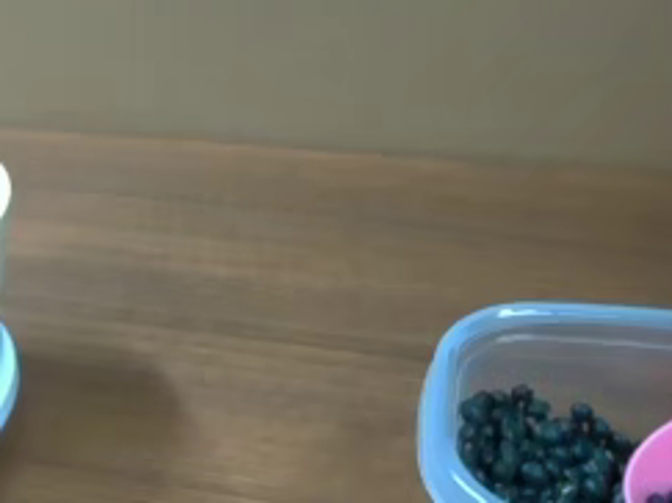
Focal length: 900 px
Work out how far the surface at (106, 158) is from the camera's viewpoint. Use cm. Just the number.
Answer: 61.7
From where this photo was taken, how far away is the surface at (349, 435), in cm? Just the number.
Answer: 38.5
Checking: how far is the surface at (640, 233) from my camera right now, in cm? Just the number.
Answer: 53.7
In this picture, how far from the camera is the surface at (172, 473), in cm? Just the number.
Answer: 36.4
What is the distance between the camera and the surface at (593, 233), in cm? Just the number.
Answer: 53.7
What's the 3D distance the surface at (172, 473) to the surface at (106, 158), in cm? Just the number.
Answer: 31.1
Find out if the surface at (78, 106) is farther than 50 centimeters from the camera
Yes or no?
Answer: yes
Checking: how far is the surface at (571, 78) from my camera right now, in cm? Just the number.
Answer: 59.6
